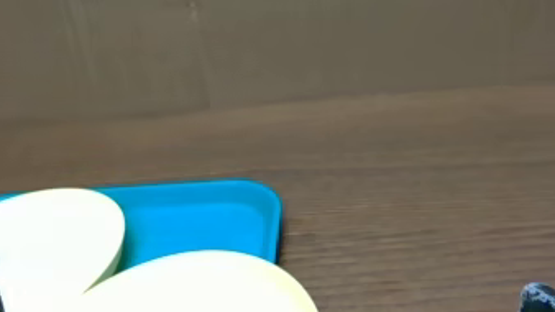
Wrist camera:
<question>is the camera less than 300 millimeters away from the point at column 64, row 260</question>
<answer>no</answer>
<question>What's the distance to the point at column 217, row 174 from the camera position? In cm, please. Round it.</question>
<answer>The camera is 51 centimeters from the point at column 217, row 174.</answer>
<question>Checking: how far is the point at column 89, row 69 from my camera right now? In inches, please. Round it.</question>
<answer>25 inches or so.</answer>
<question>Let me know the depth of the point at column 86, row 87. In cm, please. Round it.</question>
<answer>Maybe 66 centimeters.</answer>
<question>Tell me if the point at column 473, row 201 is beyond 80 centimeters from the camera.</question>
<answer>no</answer>
